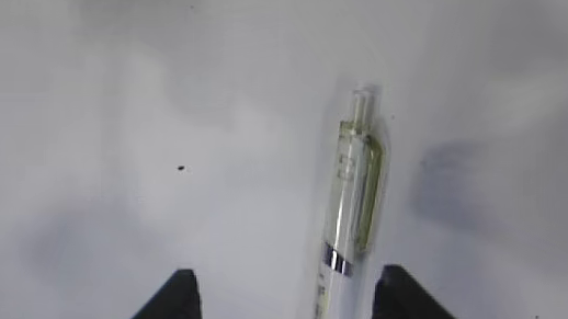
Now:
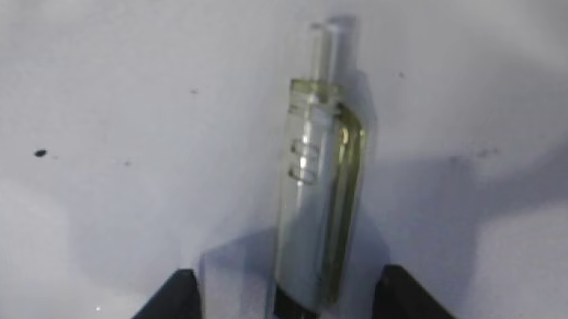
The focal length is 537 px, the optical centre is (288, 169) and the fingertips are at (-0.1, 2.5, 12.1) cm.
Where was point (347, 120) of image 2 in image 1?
[372, 144]
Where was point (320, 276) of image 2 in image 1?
[354, 240]
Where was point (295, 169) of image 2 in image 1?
[341, 173]
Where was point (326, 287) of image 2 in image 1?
[358, 248]
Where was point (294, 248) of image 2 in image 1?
[339, 220]
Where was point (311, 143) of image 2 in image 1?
[351, 157]
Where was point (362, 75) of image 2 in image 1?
[382, 120]
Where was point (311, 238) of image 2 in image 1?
[350, 214]
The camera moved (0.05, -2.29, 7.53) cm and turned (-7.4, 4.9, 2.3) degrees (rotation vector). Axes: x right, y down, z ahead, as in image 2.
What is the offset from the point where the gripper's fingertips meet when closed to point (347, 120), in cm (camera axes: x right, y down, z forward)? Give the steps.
Match in image 1: (372, 144)
Lens distortion: small
Corrected for the turn = (372, 144) rotated by (7.4, -4.9, -2.3) degrees = (324, 72)
Shift in y = 72 - 120 = -48 px
Pixels from centre = 72 - 169 = -97 px
Depth = (focal length * move down - pixels from centre * move ahead) / shift = (537 * (-2.29) - (-97) * 7.53) / (-48) = (-1229.73 - (-730.41)) / (-48) = -499.32 / (-48) = 10.4 cm
Right of the camera = (x - centre x) * depth / focal length = (347 - 288) * 10.4 / 537 = 1.1 cm
Down from the camera = (y - centre y) * depth / focal length = (120 - 169) * 10.4 / 537 = -0.9 cm
Offset = (right, down, depth) - fingertips = (1.1, -0.9, 10.4) - (-0.1, 2.5, 12.1) = (1.2, -3.4, -1.7) cm
Between the fingers? no
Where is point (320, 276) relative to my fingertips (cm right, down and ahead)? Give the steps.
Match in image 1: (354, 240)
Lens distortion: small
Corrected for the turn = (354, 240) rotated by (7.4, -4.9, -2.3) degrees = (309, 168)
Shift in y = 168 - 276 = -108 px
Pixels from centre = 168 - 169 = -1 px
Depth = (focal length * move down - pixels from centre * move ahead) / shift = (537 * (-2.29) - (-1) * 7.53) / (-108) = (-1229.73 - (-7.53)) / (-108) = -1222.2 / (-108) = 11.3 cm
Right of the camera = (x - centre x) * depth / focal length = (320 - 288) * 11.3 / 537 = 0.7 cm
Down from the camera = (y - centre y) * depth / focal length = (276 - 169) * 11.3 / 537 = 2.3 cm
Offset = (right, down, depth) - fingertips = (0.7, 2.3, 11.3) - (-0.1, 2.5, 12.1) = (0.8, -0.2, -0.8) cm
Between the fingers? yes
